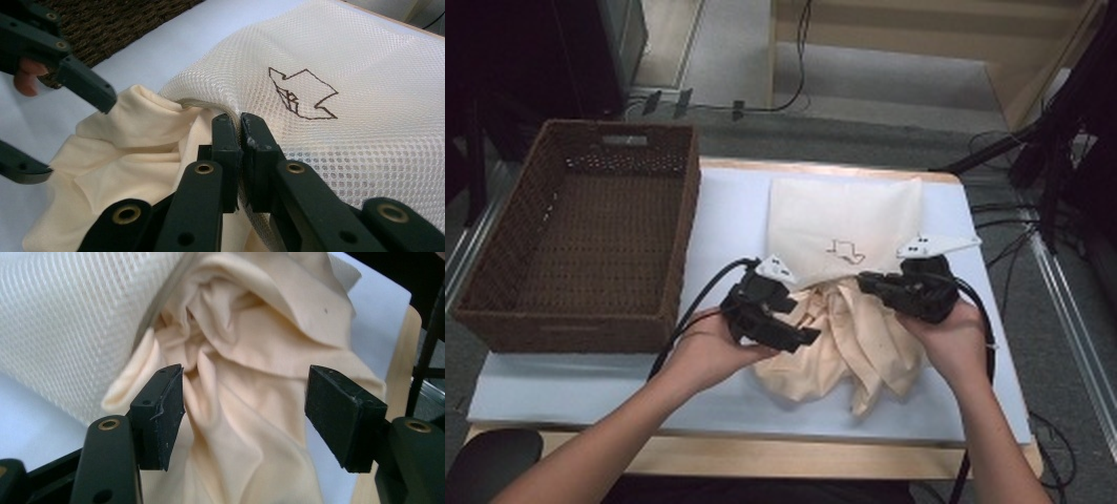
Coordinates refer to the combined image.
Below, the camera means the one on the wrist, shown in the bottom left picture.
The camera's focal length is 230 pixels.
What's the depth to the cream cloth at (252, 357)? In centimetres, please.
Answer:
17.2
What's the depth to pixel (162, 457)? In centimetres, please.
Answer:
7.2
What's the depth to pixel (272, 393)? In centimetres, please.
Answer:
17.5
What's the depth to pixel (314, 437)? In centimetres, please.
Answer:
20.2
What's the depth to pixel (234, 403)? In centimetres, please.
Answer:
16.7
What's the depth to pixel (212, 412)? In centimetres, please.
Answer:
15.5
